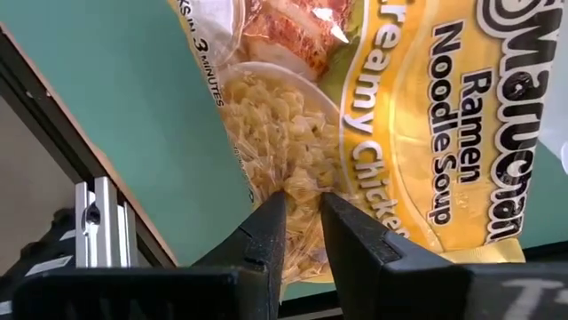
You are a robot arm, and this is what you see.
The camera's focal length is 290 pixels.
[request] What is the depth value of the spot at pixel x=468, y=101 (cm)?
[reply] Roughly 8.9cm
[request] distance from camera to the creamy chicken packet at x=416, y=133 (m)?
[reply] Roughly 0.094m
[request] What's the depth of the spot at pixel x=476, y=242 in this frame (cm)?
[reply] Roughly 10.9cm
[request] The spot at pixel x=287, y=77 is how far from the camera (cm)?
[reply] Roughly 8.9cm
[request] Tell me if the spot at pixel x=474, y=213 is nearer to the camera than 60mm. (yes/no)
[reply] No
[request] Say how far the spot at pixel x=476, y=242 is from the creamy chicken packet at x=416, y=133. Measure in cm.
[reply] Roughly 5.3cm
